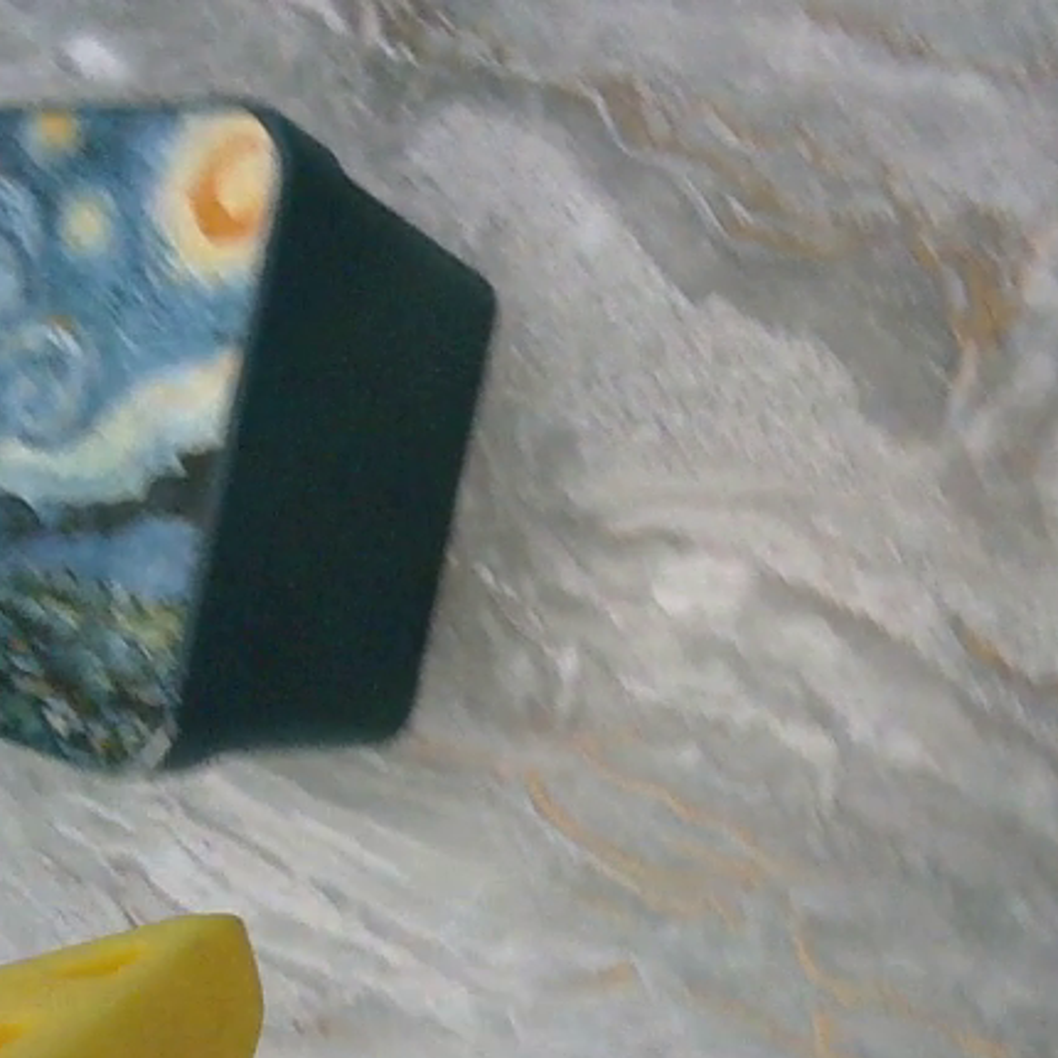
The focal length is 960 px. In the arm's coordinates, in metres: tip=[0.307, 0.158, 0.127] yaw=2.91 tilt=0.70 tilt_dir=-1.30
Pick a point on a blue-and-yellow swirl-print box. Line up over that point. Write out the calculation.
Blue-and-yellow swirl-print box: at (183, 367)
Where the gripper would land: (889, 841)
Error right in the picture ≈ -0.111 m
Error up in the picture ≈ 0.090 m
Picture right, in the arm's axes = (cos(yaw), sin(yaw)) = (cos(2.91), sin(2.91)) = (-0.973, 0.230)
Picture up, in the arm's axes = (-sin(yaw), cos(yaw)) = (-0.230, -0.973)
Move = error right * picture right + error up * picture up = -0.111 * (-0.973, 0.230) + 0.090 * (-0.230, -0.973) = (0.087, -0.113) m
Goal = tip + move = (0.307, 0.158) + (0.087, -0.113) = (0.394, 0.045) m
Distance to move = sqrt(0.087^2 + (-0.113)^2) = 0.143 m
Lined up already (within 0.02 m)? 0.143 >= 0.02, so no
